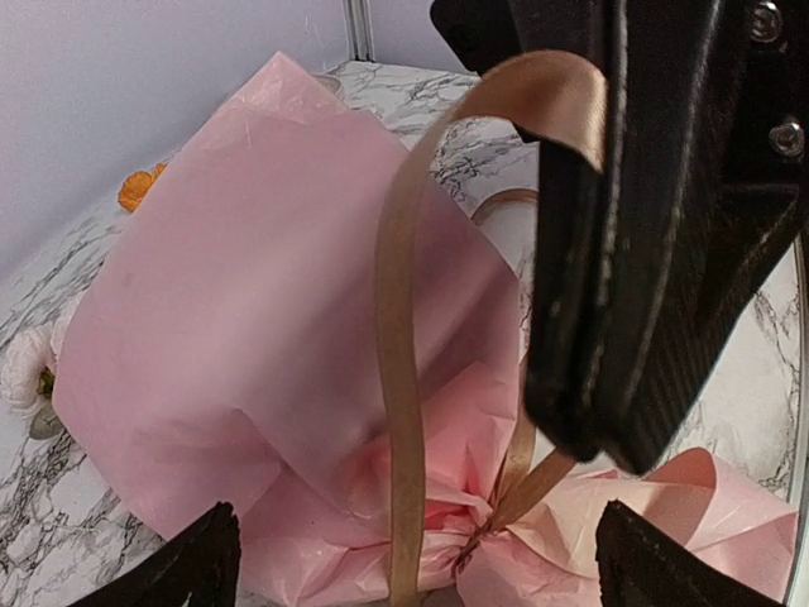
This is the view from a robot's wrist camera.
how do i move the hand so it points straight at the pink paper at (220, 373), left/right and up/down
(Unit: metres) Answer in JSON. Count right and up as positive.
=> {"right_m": -0.067, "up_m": 0.011}
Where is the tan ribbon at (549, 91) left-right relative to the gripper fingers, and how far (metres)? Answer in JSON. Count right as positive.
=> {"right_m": 0.014}
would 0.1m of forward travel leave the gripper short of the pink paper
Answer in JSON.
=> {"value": false}
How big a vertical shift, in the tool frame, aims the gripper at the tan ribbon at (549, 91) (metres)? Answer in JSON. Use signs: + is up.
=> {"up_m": 0.092}
